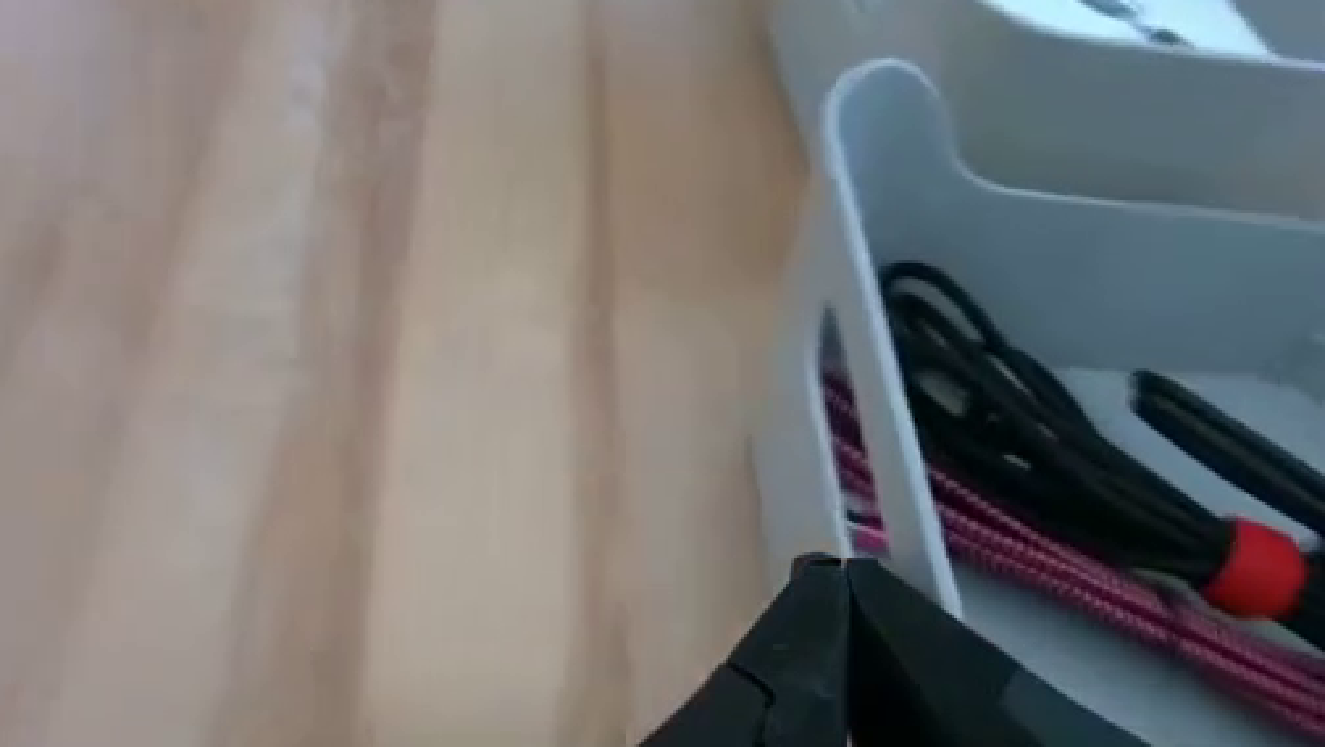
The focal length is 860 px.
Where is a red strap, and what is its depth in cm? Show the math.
Pixel: (1257, 585)
Edges: (1240, 617), (1277, 530)
Span in the image = √((1277 − 1240)² + (617 − 530)²) = 95 px
Real span ≈ 2.0 cm
Distance = focal length × real span / span in the image = 860 × 2.0 / 95 = 18.1 cm
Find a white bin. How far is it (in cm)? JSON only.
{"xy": [1310, 135], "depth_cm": 19.5}
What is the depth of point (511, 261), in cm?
20.5
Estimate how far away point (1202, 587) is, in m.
0.18
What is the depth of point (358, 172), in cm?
20.8
